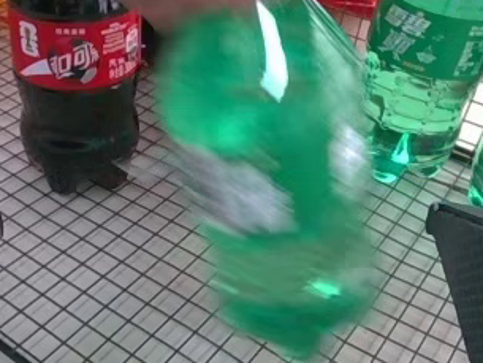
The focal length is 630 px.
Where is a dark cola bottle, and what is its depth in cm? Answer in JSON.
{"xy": [75, 37], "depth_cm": 27.1}
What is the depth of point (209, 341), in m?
0.262
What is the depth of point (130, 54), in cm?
29.4
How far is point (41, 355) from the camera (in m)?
0.250
